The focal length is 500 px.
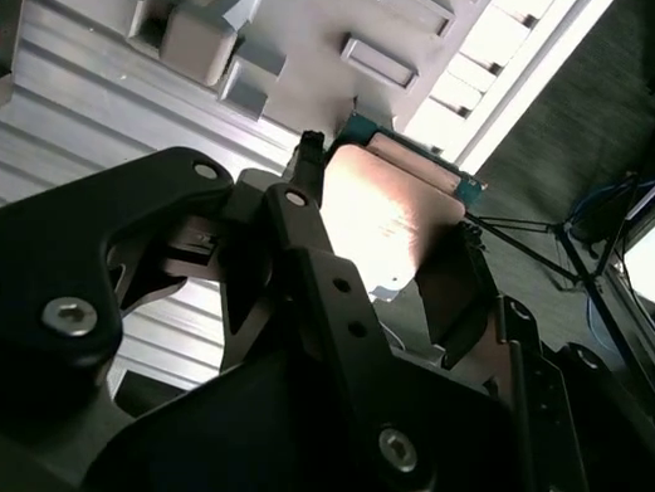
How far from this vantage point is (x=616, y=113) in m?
1.220

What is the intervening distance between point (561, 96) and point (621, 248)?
446mm

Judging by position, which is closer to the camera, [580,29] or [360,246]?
[360,246]

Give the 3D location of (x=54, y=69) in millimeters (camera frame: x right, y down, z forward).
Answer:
(-214, -138, 393)

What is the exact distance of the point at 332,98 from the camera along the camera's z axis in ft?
1.269

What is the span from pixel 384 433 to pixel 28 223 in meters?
0.058

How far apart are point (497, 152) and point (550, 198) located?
222 mm

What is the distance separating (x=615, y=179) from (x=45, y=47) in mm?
1380

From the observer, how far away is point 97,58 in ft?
1.268

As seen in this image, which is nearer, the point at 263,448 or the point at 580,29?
the point at 263,448

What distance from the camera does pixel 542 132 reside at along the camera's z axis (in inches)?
49.85

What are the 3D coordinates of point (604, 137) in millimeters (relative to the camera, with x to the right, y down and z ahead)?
(721, -282, 1262)

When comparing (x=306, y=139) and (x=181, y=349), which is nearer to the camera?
(x=306, y=139)

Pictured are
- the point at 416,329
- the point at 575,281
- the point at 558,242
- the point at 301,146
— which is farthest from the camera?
the point at 416,329

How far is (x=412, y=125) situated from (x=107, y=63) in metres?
0.244

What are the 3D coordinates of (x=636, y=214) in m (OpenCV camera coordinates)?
(0.734, -0.074, 1.148)

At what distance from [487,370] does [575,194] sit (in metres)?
1.442

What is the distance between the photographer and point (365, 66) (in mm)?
358

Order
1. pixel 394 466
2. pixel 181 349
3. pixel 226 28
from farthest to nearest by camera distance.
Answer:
pixel 181 349
pixel 226 28
pixel 394 466

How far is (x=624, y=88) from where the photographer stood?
1182 millimetres

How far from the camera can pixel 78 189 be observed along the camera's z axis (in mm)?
83

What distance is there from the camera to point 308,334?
78 millimetres

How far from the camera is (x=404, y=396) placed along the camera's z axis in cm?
7.0
